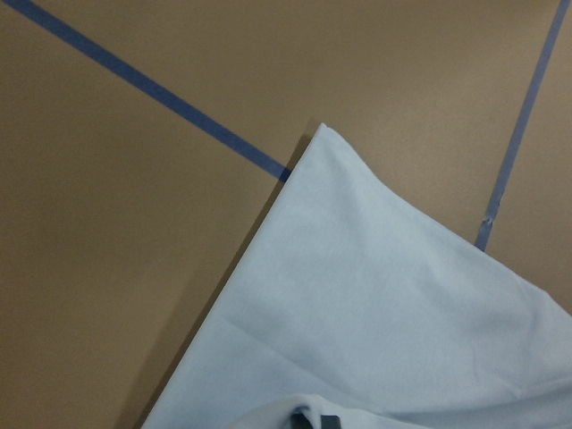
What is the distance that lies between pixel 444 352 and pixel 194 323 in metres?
0.17

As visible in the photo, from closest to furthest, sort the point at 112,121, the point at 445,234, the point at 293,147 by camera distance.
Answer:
1. the point at 112,121
2. the point at 293,147
3. the point at 445,234

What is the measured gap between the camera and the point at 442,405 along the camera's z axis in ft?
0.90

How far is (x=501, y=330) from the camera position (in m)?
0.30

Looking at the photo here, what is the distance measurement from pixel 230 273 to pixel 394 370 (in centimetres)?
12.4

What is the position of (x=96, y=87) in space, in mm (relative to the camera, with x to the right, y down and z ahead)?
(-114, -78, 249)

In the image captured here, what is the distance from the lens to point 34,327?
216 mm

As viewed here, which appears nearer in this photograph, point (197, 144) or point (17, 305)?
point (17, 305)

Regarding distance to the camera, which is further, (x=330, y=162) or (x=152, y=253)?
(x=330, y=162)

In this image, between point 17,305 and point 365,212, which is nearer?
point 17,305

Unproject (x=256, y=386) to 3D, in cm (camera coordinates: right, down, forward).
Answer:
(-1.7, 9.9, 24.3)

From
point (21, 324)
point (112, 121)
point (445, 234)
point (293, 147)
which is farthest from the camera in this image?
point (445, 234)

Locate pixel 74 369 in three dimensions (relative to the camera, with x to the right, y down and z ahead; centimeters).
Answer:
(-11.1, 8.0, 21.8)

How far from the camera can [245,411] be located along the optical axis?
0.24 metres

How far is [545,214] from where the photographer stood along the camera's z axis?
33.9cm

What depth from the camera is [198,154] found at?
10.24 inches

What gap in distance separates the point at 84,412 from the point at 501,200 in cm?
31.8

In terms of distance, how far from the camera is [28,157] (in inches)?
9.06

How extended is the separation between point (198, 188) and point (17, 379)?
138mm

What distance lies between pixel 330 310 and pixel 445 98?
195 mm

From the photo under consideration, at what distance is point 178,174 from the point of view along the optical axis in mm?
254

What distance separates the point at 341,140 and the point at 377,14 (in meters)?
0.12

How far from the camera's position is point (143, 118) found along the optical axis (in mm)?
254
